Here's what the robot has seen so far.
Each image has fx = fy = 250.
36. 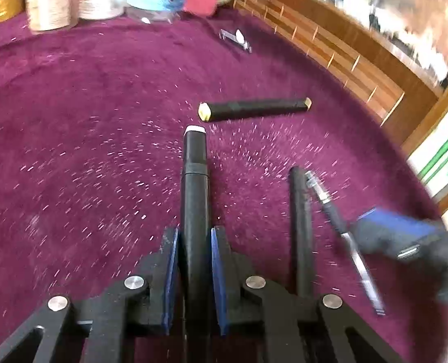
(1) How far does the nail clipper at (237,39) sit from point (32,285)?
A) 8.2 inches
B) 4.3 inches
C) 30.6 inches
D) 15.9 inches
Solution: D
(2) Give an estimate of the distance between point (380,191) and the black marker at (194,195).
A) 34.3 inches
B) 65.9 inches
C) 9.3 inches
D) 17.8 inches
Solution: C
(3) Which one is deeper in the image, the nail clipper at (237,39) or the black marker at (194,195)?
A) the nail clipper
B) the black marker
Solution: A
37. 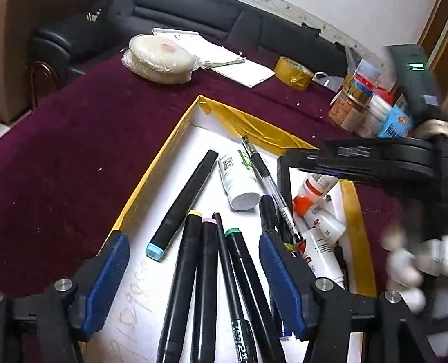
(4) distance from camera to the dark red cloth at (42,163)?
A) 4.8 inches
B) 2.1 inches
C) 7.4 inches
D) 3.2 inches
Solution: C
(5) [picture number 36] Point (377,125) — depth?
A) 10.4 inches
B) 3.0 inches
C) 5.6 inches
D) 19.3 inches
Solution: A
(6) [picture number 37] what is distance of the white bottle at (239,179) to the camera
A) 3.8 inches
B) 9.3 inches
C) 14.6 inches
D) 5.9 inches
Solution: B
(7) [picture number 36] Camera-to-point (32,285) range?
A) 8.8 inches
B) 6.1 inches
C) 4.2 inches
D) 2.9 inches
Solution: C
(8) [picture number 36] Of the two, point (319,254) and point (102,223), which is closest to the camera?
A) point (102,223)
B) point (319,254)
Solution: A
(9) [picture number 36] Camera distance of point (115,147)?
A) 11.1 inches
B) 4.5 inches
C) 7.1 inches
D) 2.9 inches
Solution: C
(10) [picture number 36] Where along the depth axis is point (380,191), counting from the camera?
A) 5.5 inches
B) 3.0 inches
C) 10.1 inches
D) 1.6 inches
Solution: C
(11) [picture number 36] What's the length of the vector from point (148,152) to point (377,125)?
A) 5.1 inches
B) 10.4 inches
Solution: B
